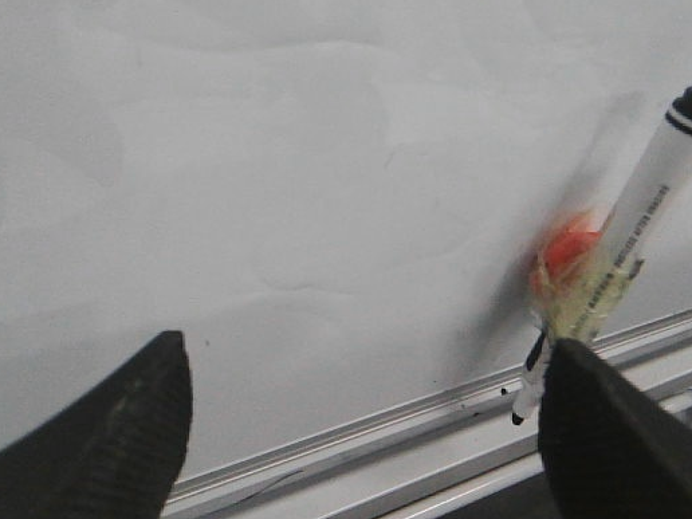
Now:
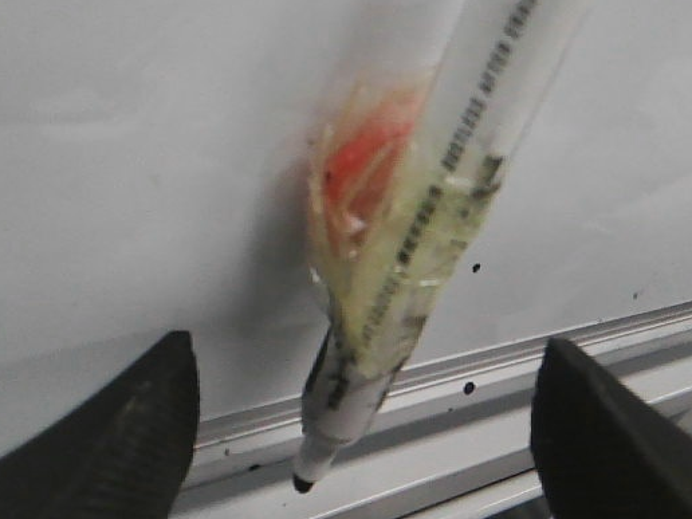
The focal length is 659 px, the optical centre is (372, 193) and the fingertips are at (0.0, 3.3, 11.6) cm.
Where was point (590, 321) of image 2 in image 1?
[668, 314]
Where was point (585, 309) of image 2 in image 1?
[665, 306]
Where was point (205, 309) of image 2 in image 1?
[469, 327]
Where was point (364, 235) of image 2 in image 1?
[569, 294]
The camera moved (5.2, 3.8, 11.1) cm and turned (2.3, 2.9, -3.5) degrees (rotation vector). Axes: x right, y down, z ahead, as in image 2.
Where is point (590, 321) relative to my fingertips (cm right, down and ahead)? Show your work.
Same point in image 1: (668, 314)
Lens distortion: small
With the camera's turn undone = (668, 314) rotated by (-2.3, -2.9, 3.5) degrees = (623, 355)
Shift in y = 355 - 321 = 34 px
Pixels from centre = 355 - 193 = 162 px
Depth = (focal length · move down - pixels from centre · move ahead) / shift = (659 · 3.8 - 162 · 11.1) / 34 = (2504.2 - 1798.2) / 34 = 706 / 34 = 20.8 cm
Right of the camera = (x - centre x) · depth / focal length = (590 - 372) · 20.8 / 659 = 6.9 cm
Down from the camera = (y - centre y) · depth / focal length = (321 - 193) · 20.8 / 659 = 4.0 cm
Offset = (right, down, depth) - fingertips = (6.9, 4.0, 20.8) - (0.0, 3.3, 11.6) = (6.9, 0.7, 9.2) cm
Between the fingers? no
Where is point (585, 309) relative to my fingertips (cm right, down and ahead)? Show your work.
Same point in image 1: (665, 306)
Lens distortion: small
With the camera's turn undone = (665, 306) rotated by (-2.3, -2.9, 3.5) degrees = (620, 347)
Shift in y = 347 - 309 = 38 px
Pixels from centre = 347 - 193 = 154 px
Depth = (focal length · move down - pixels from centre · move ahead) / shift = (659 · 3.8 - 154 · 11.1) / 38 = (2504.2 - 1709.4) / 38 = 794.8 / 38 = 20.9 cm
Right of the camera = (x - centre x) · depth / focal length = (585 - 372) · 20.9 / 659 = 6.8 cm
Down from the camera = (y - centre y) · depth / focal length = (309 - 193) · 20.9 / 659 = 3.7 cm
Offset = (right, down, depth) - fingertips = (6.8, 3.7, 20.9) - (0.0, 3.3, 11.6) = (6.8, 0.4, 9.3) cm
Between the fingers? no
